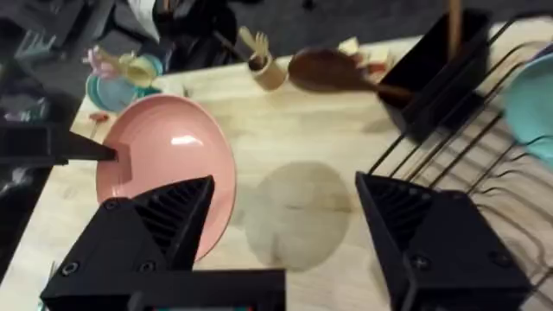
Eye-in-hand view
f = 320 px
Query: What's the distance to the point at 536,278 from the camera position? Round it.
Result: 0.35 m
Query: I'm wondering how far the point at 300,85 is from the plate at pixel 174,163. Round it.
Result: 0.17 m
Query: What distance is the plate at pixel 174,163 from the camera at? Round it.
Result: 0.34 m
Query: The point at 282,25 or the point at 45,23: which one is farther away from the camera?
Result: The point at 45,23
